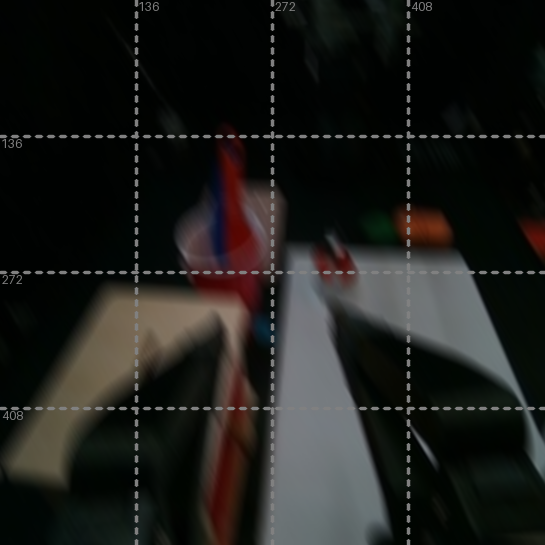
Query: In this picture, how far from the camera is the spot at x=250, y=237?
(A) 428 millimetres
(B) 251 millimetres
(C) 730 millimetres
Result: (A)
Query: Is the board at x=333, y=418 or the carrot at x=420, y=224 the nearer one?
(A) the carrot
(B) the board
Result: (B)
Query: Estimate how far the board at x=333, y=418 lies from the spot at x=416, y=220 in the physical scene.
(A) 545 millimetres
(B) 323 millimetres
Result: (B)
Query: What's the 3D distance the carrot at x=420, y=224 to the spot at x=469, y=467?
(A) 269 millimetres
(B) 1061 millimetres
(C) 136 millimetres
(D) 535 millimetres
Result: (D)
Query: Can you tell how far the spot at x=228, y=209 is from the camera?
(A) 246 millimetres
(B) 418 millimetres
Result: (B)
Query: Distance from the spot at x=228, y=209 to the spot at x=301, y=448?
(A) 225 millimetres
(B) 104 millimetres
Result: (A)
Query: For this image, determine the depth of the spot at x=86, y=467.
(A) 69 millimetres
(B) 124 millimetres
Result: (A)
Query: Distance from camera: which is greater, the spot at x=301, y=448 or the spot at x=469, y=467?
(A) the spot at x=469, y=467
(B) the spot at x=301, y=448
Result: (B)
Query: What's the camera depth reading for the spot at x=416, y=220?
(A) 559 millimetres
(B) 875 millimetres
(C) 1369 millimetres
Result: (A)
